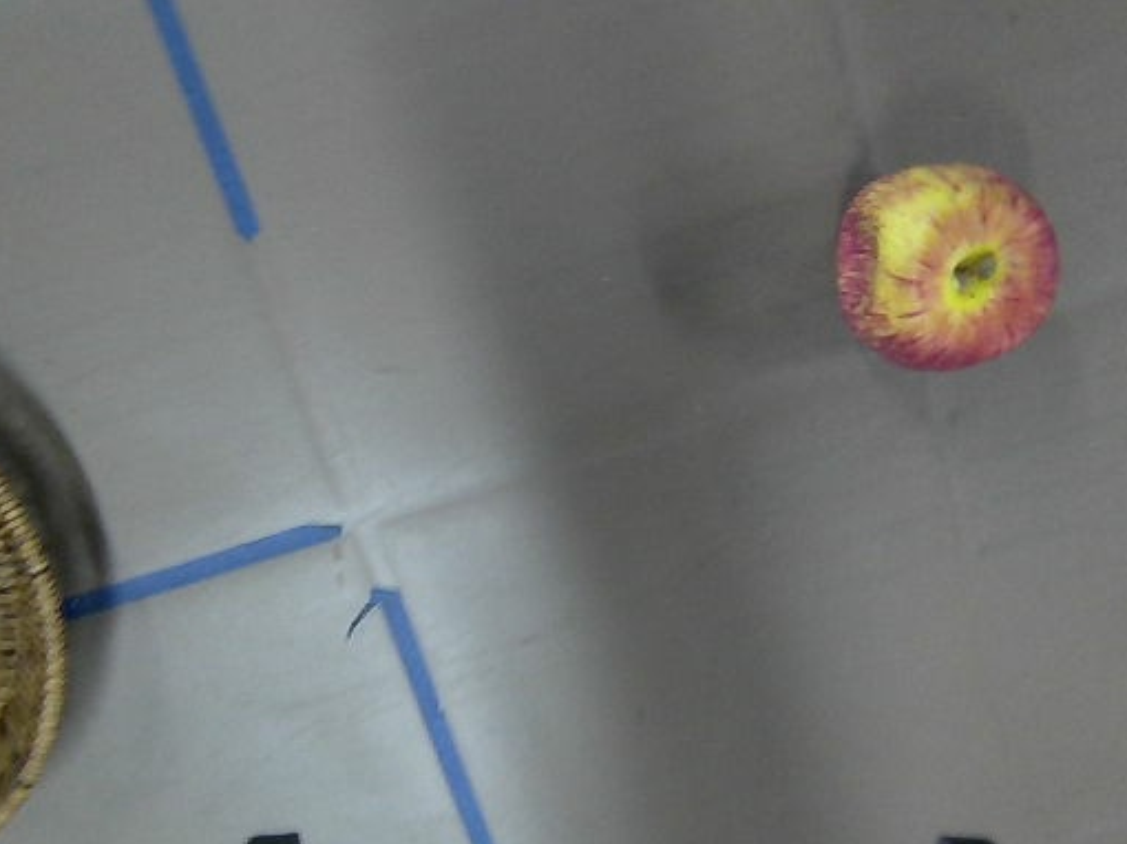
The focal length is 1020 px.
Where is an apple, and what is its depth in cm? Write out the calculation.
Location: (944, 252)
Edges: (949, 164), (949, 367)
Span in pixels = 367 - 164 = 203 px
Real span ≈ 7.3 cm
Depth = focal length * real span / span in pixels = 1020 * 7.3 / 203 = 36.7 cm
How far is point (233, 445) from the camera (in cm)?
45.4
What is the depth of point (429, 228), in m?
0.43
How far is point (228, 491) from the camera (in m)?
0.46
